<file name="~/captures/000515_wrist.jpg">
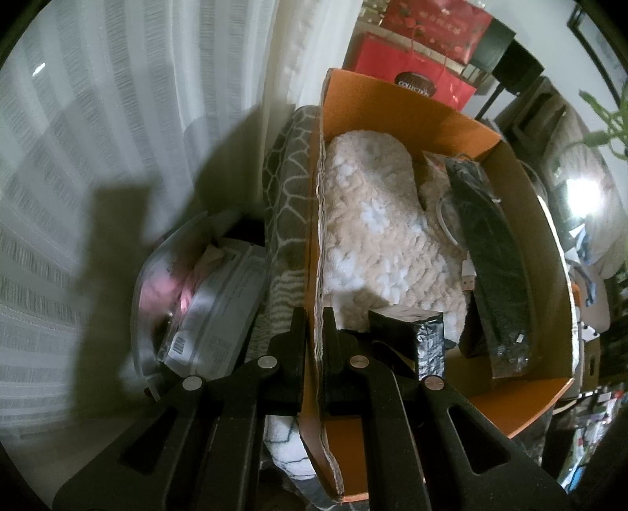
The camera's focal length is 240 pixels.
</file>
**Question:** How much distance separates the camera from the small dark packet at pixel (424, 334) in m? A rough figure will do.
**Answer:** 0.11 m

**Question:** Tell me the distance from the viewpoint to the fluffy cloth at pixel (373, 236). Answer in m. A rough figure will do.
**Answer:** 0.17 m

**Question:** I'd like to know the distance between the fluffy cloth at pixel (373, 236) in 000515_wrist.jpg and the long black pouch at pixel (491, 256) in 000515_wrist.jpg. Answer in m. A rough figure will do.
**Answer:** 0.11 m

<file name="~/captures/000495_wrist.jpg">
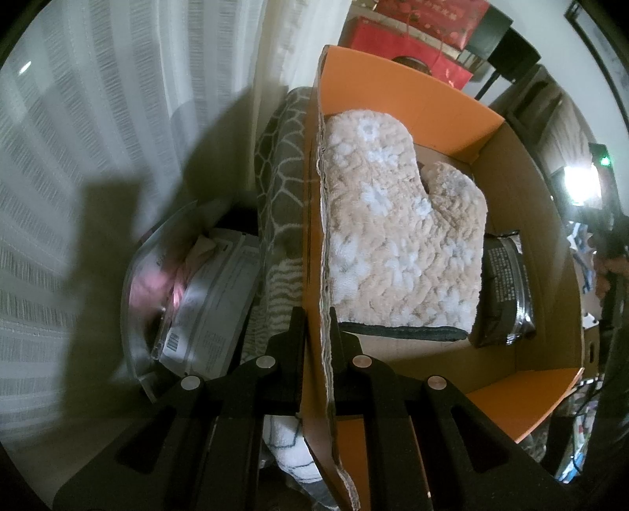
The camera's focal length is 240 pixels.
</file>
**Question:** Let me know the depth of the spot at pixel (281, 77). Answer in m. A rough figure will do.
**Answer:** 0.25 m

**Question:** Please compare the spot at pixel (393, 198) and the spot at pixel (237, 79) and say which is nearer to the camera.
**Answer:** The spot at pixel (393, 198)

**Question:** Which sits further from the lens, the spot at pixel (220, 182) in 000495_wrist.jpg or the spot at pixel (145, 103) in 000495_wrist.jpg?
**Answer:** The spot at pixel (220, 182) in 000495_wrist.jpg

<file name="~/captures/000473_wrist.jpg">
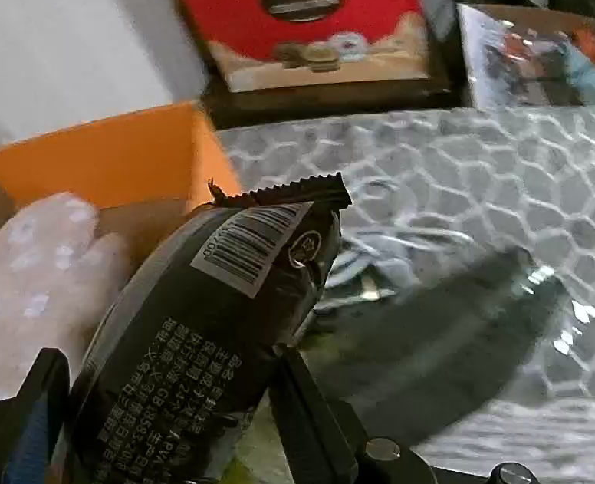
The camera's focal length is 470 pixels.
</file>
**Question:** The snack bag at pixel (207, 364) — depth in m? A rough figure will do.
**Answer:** 0.09 m

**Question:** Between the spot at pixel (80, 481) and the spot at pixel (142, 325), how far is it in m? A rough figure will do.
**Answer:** 0.04 m

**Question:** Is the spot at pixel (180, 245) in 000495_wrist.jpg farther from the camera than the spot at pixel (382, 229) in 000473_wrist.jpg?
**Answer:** Yep

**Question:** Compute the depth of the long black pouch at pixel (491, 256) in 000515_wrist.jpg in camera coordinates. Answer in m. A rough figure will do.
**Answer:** 0.17 m

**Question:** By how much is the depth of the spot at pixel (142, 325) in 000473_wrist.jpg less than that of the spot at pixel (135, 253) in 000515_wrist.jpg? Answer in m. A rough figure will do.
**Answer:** 0.18 m

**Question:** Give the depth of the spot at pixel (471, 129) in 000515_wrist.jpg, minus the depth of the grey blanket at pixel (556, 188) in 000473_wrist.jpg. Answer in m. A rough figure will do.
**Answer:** -0.10 m

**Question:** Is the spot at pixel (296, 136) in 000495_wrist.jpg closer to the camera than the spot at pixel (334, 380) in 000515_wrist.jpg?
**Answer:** Nope

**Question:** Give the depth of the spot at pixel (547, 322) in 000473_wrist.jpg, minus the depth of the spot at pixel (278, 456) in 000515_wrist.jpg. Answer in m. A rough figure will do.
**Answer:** 0.13 m

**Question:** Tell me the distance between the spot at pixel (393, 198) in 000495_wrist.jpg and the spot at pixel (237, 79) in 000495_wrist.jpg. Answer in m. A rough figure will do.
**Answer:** 0.24 m

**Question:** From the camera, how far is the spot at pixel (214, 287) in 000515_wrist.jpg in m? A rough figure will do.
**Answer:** 0.45 m

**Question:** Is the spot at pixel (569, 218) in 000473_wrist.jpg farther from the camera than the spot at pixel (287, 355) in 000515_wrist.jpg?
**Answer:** Yep

